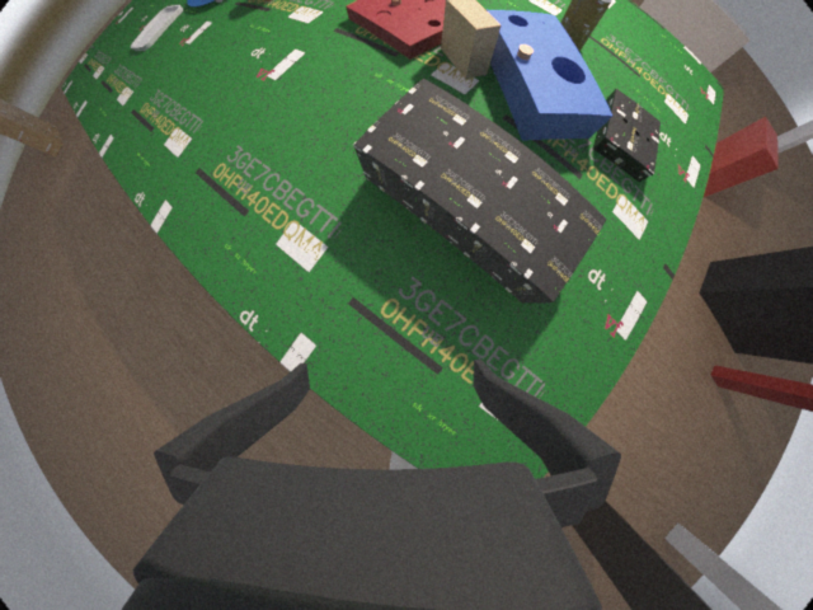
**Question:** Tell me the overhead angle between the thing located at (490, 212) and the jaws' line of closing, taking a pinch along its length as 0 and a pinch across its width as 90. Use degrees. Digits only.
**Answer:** 41

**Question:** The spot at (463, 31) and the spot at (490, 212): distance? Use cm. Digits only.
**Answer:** 26

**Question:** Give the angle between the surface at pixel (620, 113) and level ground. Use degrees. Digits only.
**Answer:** 2

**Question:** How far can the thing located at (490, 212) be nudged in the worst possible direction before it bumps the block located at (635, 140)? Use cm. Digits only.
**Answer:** 14

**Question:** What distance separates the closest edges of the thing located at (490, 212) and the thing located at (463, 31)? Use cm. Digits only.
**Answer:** 10

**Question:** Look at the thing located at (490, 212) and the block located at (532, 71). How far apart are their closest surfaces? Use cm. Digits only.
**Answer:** 7

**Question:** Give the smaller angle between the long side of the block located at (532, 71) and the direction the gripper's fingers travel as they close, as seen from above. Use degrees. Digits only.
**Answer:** 80

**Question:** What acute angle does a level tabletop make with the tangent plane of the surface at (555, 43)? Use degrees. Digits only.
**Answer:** 0

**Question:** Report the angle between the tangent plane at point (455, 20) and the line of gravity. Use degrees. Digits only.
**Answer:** 0

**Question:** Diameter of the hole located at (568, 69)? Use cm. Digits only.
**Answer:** 5

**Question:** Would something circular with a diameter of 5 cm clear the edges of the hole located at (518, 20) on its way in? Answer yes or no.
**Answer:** No

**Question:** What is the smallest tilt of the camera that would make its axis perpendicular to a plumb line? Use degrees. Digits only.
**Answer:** 89

